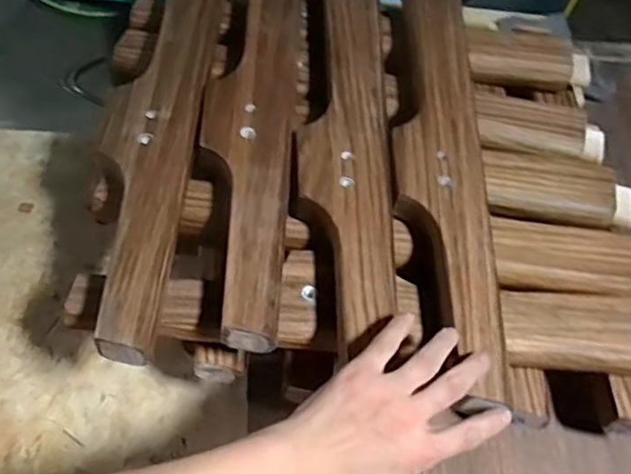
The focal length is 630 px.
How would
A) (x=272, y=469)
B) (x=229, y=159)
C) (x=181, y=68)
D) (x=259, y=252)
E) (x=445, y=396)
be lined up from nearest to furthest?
(x=272, y=469) → (x=445, y=396) → (x=259, y=252) → (x=229, y=159) → (x=181, y=68)

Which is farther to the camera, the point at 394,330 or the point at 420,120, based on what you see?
the point at 420,120

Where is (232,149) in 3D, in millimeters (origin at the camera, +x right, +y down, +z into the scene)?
(-78, -82, 592)

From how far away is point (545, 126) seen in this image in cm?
72.3

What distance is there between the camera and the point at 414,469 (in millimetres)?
423

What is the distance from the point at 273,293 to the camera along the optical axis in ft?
1.673

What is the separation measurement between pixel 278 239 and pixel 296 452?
7.75 inches

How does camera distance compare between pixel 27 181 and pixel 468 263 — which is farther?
pixel 27 181

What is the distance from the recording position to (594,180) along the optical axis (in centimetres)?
67.9

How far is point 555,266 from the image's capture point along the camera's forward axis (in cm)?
60.4

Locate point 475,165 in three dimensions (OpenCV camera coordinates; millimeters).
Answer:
(152, -68, 618)

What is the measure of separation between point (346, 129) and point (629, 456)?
1.390 feet

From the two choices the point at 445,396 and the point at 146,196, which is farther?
the point at 146,196

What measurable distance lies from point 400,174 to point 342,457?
283mm

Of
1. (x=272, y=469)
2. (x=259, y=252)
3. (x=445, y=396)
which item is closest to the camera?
(x=272, y=469)

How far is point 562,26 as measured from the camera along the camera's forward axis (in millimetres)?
976

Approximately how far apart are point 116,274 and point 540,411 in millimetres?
386

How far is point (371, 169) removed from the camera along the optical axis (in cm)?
59.7

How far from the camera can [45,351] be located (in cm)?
65.2

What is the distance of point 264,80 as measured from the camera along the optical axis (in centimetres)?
65.1

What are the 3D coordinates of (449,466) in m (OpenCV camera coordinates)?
(0.127, 0.217, 0.602)

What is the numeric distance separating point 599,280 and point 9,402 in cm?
58.8

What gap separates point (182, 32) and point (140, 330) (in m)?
0.360
